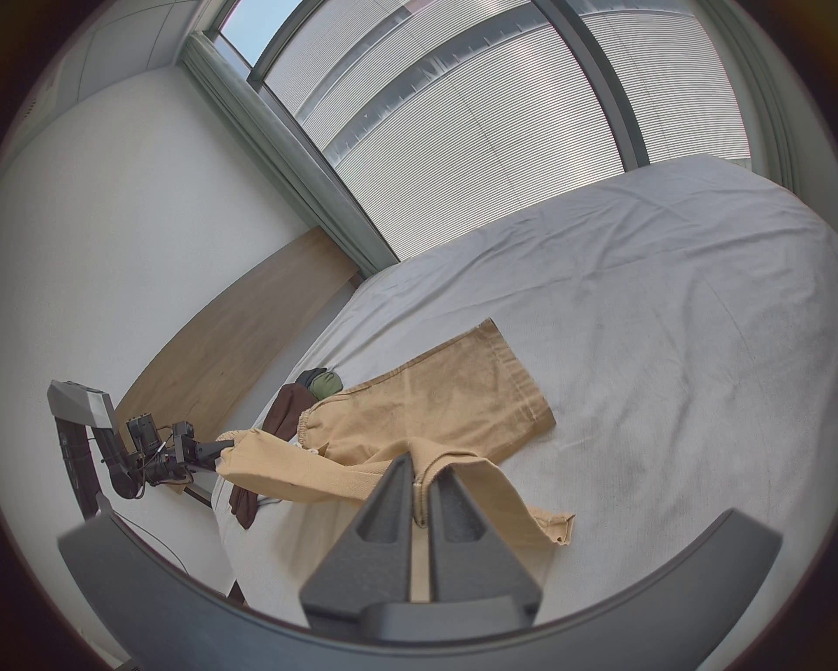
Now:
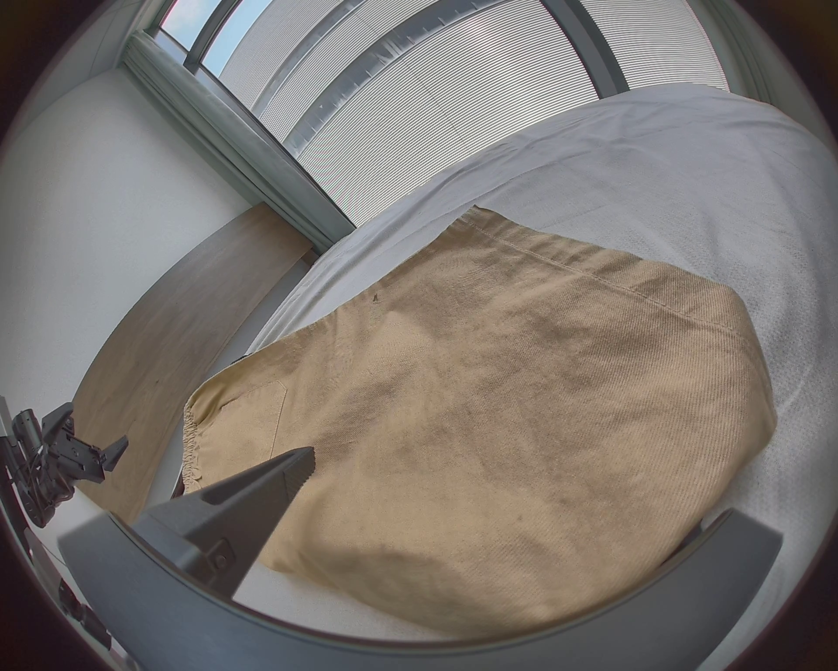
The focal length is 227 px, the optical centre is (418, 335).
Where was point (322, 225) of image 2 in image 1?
[367, 252]
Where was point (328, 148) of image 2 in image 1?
[381, 189]
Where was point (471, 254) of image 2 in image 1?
[479, 353]
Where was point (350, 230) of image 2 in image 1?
[391, 260]
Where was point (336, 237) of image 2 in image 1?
[379, 265]
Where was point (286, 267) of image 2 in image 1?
[336, 287]
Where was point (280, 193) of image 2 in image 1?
[336, 222]
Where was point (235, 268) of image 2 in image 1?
[295, 285]
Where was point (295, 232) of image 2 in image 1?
[345, 256]
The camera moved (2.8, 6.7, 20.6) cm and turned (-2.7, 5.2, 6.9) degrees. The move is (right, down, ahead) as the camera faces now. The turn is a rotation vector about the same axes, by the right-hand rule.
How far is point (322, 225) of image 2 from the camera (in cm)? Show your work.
Match in image 1: (367, 252)
Lens distortion: too large to triangulate
Depth by eye: about 105.3 cm
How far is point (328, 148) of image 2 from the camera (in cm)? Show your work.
Match in image 1: (381, 189)
Lens distortion: too large to triangulate
Depth by eye: about 85.1 cm
